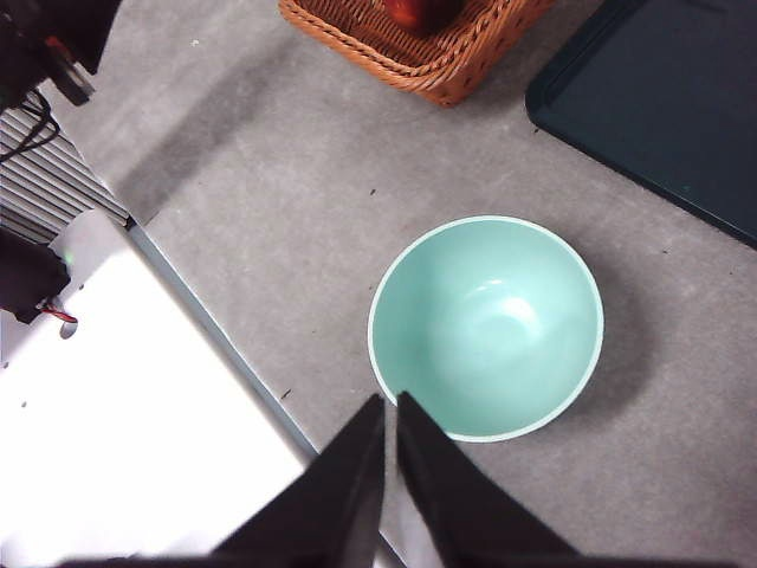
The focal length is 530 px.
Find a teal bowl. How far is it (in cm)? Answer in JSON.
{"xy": [487, 320], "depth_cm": 32.4}
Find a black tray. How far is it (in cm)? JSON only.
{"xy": [651, 89], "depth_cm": 34.4}
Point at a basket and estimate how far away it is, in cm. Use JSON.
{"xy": [442, 65], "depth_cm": 33.6}
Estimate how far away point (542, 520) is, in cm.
27.8
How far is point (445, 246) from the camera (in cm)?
30.7
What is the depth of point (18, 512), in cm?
39.5
